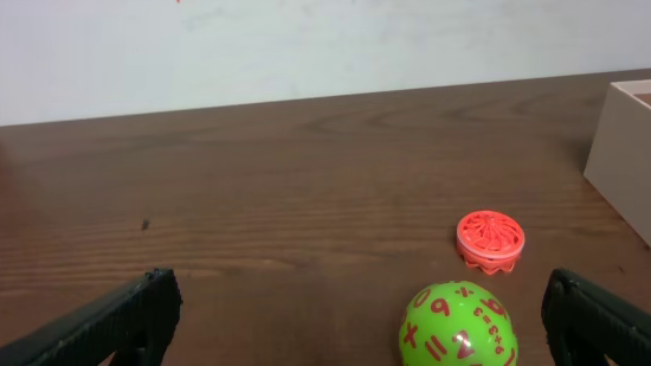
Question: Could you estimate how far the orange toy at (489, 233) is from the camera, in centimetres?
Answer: Around 30.4 cm.

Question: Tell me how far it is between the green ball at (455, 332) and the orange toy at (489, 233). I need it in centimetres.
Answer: Roughly 12.4 cm in a straight line.

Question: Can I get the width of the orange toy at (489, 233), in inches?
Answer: Just about 2.0 in.

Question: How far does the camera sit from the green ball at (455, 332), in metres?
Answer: Somewhere near 0.197 m.

